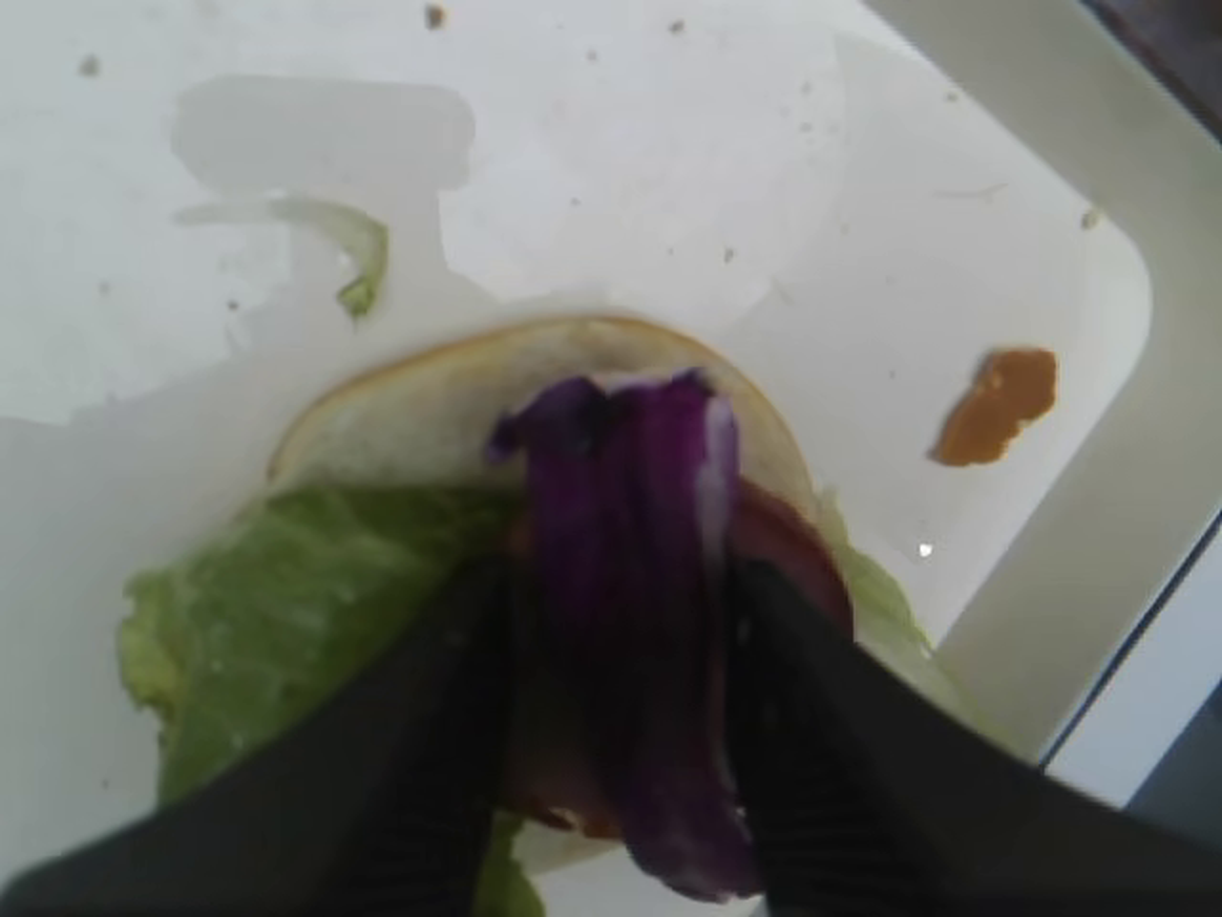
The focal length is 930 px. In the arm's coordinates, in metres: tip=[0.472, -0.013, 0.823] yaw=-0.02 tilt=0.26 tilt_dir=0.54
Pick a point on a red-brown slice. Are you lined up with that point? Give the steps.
Red-brown slice: at (795, 554)
Where the gripper would land: (621, 630)
Gap right in the picture ≈ 0.023 m
Gap up in the picture ≈ 0.008 m
Picture right, in the arm's axes = (cos(yaw), sin(yaw)) = (cos(-0.02), sin(-0.02)) = (1.000, -0.020)
Picture up, in the arm's axes = (-sin(yaw), cos(yaw)) = (0.020, 1.000)
Move = gap right * picture right + gap up * picture up = 0.023 * (1.000, -0.020) + 0.008 * (0.020, 1.000) = (0.023, 0.008) m
Target = tip + move = (0.472, -0.013) + (0.023, 0.008) = (0.495, -0.005) m
Distance to move = sqrt(0.023^2 + 0.008^2) = 0.024 m
Lined up (within 0.02 m)? 0.024 >= 0.02, so no
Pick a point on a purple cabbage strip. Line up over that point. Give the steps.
Purple cabbage strip: at (631, 574)
Where the gripper would land: (621, 630)
Gap right in the picture ≈ -0.001 m
Gap up in the picture ≈ 0.013 m
Picture right, in the arm's axes = (cos(yaw), sin(yaw)) = (cos(-0.02), sin(-0.02)) = (1.000, -0.020)
Picture up, in the arm's axes = (-sin(yaw), cos(yaw)) = (0.020, 1.000)
Move = gap right * picture right + gap up * picture up = -0.001 * (1.000, -0.020) + 0.013 * (0.020, 1.000) = (-0.001, 0.013) m
Target = tip + move = (0.472, -0.013) + (-0.001, 0.013) = (0.471, 0.000) m
Distance to move = sqrt((-0.001)^2 + 0.013^2) = 0.013 m
Lined up to begin with (within 0.02 m)? 0.013 < 0.02, so yes
